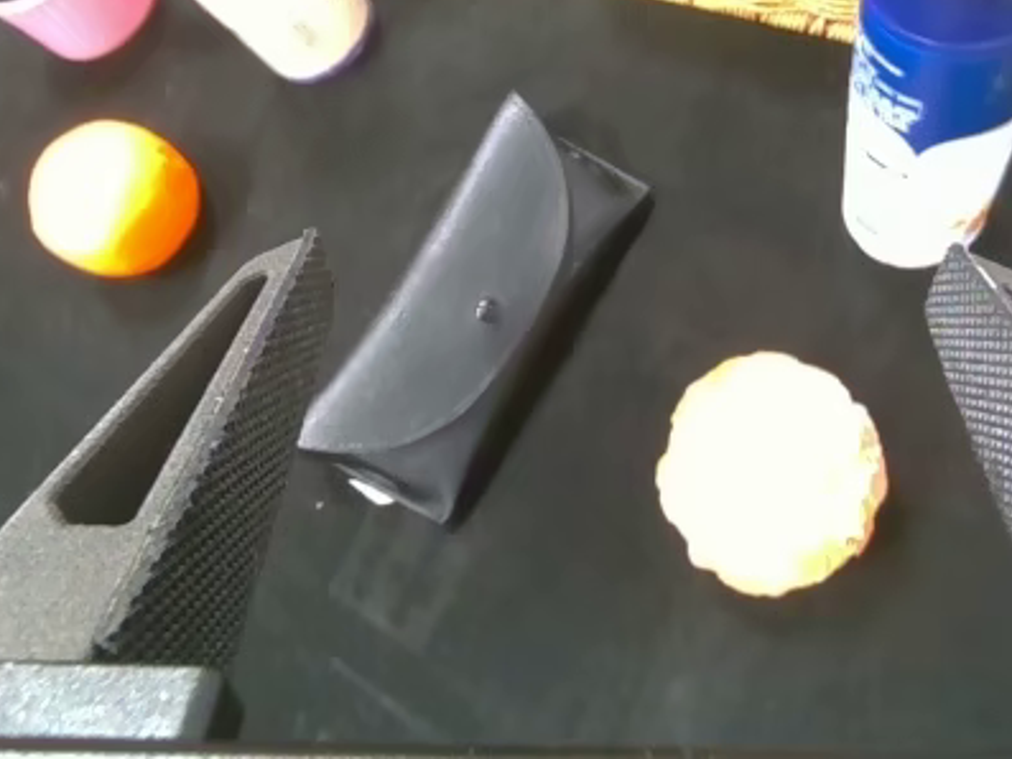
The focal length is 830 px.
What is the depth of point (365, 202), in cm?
39.6
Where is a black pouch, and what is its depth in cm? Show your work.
Pixel: (531, 235)
Endpoints: (370, 485), (583, 152)
Span in pixels = √((583 - 370)² + (485 - 152)²) = 395 px
Actual span ≈ 16.8 cm
Depth = focal length × actual span / span in pixels = 830 × 16.8 / 395 = 35.3 cm
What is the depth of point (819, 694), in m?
0.27
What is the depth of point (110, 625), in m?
0.07
